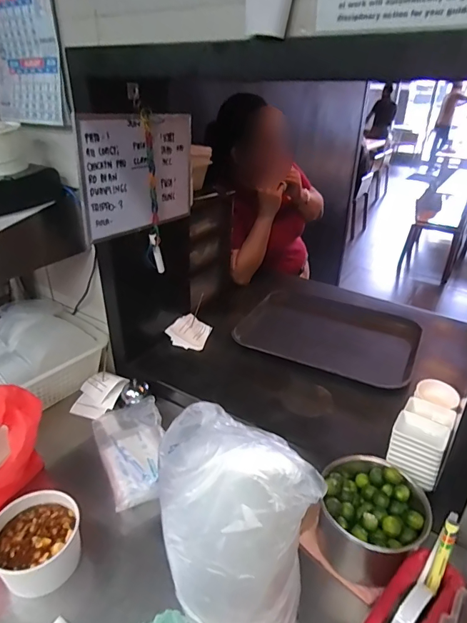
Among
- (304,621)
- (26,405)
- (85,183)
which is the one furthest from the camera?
(85,183)

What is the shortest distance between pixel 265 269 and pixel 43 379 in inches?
32.03

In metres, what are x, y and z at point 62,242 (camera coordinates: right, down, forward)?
(-0.385, -0.155, 0.923)

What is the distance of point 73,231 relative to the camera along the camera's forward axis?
928 mm

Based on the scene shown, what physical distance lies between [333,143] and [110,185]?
1.742m

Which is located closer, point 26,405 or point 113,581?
point 113,581

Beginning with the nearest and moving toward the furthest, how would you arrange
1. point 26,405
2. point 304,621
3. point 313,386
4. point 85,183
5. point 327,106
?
point 304,621, point 26,405, point 85,183, point 313,386, point 327,106

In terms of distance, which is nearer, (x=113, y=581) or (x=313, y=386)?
(x=113, y=581)

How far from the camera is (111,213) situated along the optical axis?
0.808 m

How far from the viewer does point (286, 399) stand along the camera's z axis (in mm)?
916

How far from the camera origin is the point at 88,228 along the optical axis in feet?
2.567

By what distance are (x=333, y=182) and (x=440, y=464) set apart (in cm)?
200.0

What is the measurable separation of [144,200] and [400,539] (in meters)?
0.748

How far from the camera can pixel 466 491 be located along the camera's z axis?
0.608 meters

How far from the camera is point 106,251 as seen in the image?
837mm

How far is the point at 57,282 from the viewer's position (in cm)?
101.8

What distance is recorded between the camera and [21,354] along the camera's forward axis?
2.883 feet

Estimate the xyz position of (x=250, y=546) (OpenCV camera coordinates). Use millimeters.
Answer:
(18, 239, 416)

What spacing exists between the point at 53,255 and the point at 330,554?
2.638ft

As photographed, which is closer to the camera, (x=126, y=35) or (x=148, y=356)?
(x=126, y=35)

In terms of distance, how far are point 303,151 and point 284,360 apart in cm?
135.9

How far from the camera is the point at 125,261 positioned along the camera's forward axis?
896 mm

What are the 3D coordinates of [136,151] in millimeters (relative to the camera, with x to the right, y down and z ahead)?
(-193, -317, 812)
